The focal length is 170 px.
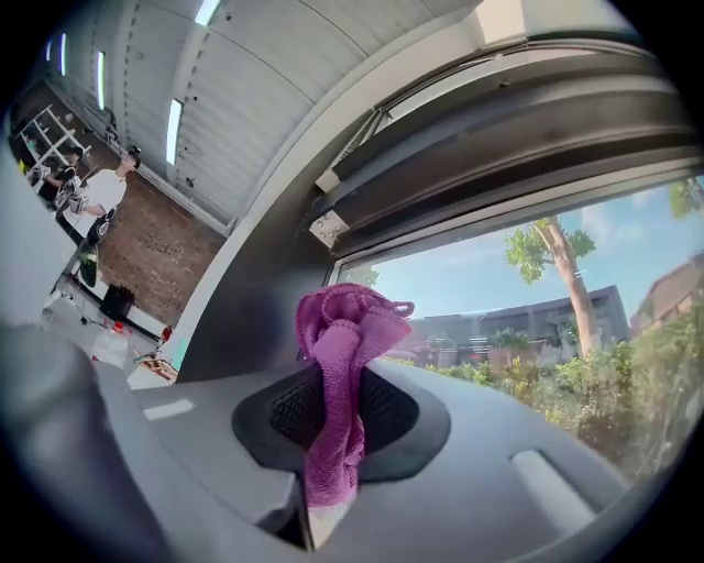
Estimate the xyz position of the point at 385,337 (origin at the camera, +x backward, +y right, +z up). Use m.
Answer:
(-0.095, 0.021, -0.036)

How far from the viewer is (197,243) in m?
2.550

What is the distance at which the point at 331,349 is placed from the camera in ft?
0.303

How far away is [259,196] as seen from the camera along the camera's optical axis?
2.096m

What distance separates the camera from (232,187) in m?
2.202

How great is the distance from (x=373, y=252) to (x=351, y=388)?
16.2 centimetres

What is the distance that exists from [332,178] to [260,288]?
0.581 ft

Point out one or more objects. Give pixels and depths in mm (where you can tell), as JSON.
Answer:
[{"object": "tree", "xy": [547, 252]}, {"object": "brick wall", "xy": [155, 254]}, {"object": "person", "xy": [105, 192]}, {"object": "low building", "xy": [484, 331]}, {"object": "purple cloth", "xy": [339, 368], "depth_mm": 87}, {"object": "window glass", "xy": [484, 280]}]

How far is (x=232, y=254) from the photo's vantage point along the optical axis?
5.61 inches

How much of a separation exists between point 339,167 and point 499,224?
0.671 ft

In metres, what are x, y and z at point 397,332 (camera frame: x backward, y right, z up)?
(-0.096, 0.029, -0.034)

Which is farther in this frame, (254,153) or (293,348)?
(254,153)

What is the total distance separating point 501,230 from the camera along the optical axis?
0.130 meters

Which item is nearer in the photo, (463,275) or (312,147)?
(463,275)

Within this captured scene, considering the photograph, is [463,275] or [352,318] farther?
[463,275]

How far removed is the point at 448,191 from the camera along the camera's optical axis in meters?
0.144

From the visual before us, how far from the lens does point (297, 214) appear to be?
0.673 feet

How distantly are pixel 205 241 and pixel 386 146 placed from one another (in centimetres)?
386.7
